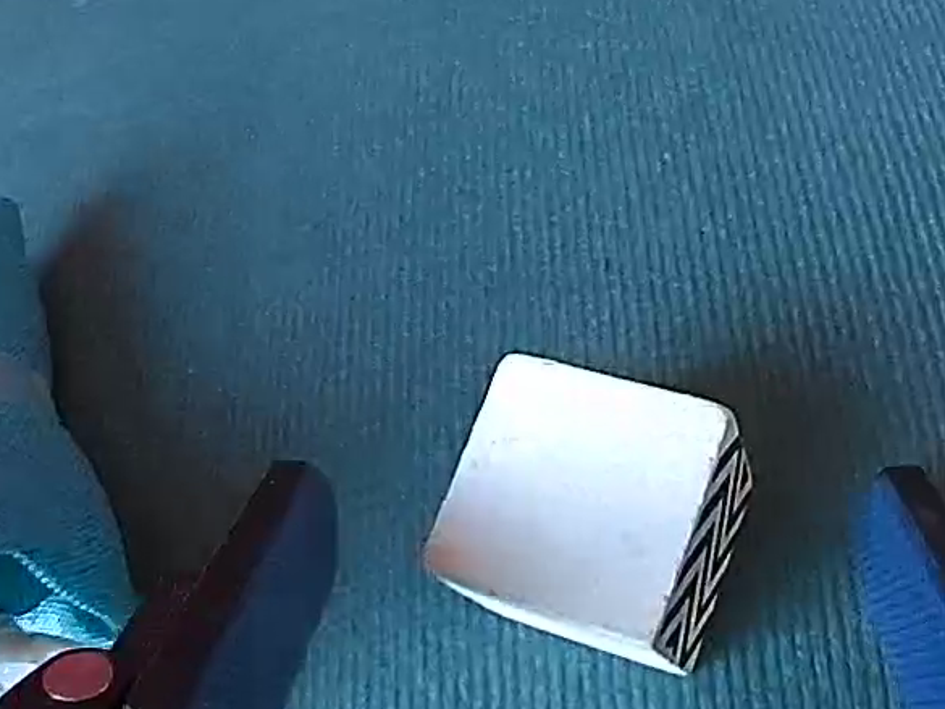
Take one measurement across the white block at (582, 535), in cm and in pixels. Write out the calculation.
True span ≈ 3.1 cm
Edge pixels: (549, 632), (636, 382)
Span in the image = √((636 - 549)² + (632 - 382)²) = 265 px
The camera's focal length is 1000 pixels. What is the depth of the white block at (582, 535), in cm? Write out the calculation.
Distance from the camera = focal length × true span / span in the image = 1000 × 3.1 / 265 = 11.7 cm
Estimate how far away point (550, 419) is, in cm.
11.8
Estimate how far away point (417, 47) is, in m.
0.20
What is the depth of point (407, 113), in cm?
19.4
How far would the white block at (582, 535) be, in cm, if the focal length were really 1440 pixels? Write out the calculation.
Distance from the camera = focal length × true span / span in the image = 1440 × 3.1 / 265 = 16.8 cm
